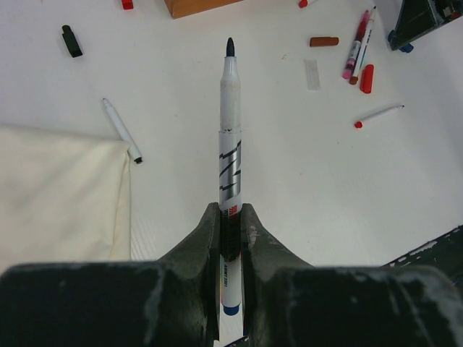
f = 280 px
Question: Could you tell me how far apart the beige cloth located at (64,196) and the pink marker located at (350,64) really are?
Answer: In the real scene, the beige cloth located at (64,196) and the pink marker located at (350,64) are separated by 391 mm, point to point.

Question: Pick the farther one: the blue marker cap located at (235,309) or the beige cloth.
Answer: Between the blue marker cap located at (235,309) and the beige cloth, the greater distance from the camera belongs to the beige cloth.

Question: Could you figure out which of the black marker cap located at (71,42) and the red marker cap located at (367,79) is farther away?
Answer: Of the black marker cap located at (71,42) and the red marker cap located at (367,79), the one with the larger depth is the red marker cap.

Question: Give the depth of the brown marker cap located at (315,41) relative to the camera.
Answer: Relative to the camera, the brown marker cap located at (315,41) sits at a depth of 382 mm.

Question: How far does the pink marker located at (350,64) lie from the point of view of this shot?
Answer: The distance from the camera to the pink marker located at (350,64) is 389 mm.

